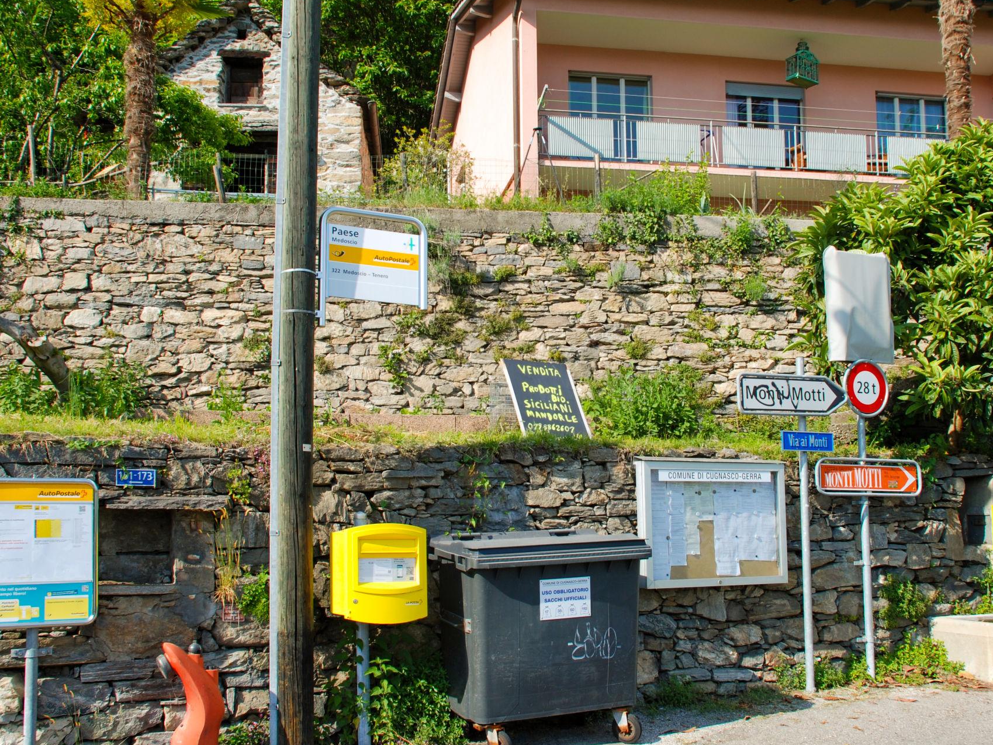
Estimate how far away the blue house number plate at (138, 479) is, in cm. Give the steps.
Edges: (115, 477), (157, 478)
Physical size: about 25.1 cm
Size in pixels = sqrt((157 - 115)^2 + (478 - 477)^2) = 42 px
Focal length: about 990 px
Depth = focal length * physical size / size in pixels = 990 * 25.1 / 42 = 591.6 cm
